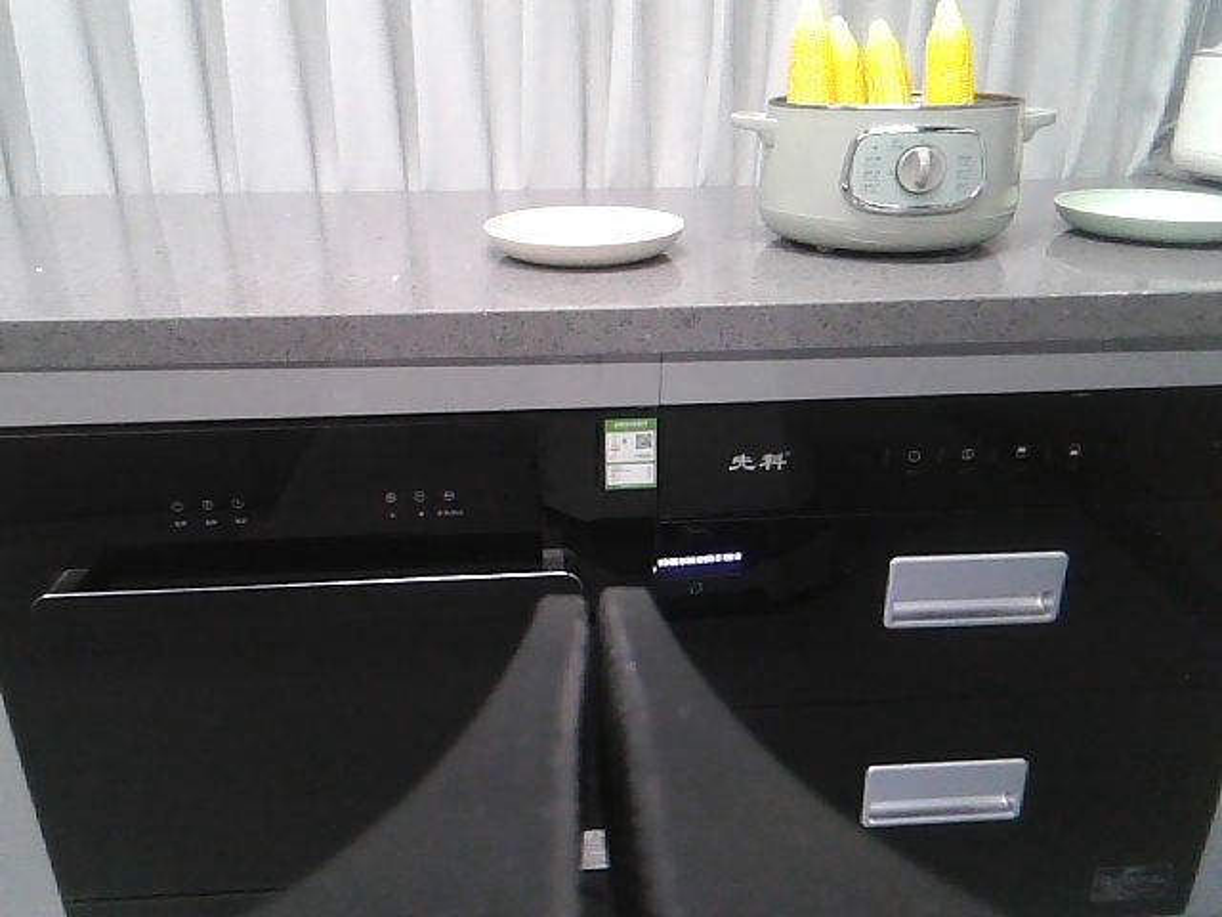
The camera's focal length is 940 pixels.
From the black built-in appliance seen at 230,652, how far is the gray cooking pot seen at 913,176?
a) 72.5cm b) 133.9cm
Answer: a)
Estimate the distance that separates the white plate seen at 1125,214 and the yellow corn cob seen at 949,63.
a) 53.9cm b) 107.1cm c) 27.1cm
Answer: c)
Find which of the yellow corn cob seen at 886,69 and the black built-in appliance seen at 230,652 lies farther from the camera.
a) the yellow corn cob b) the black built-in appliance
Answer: a)
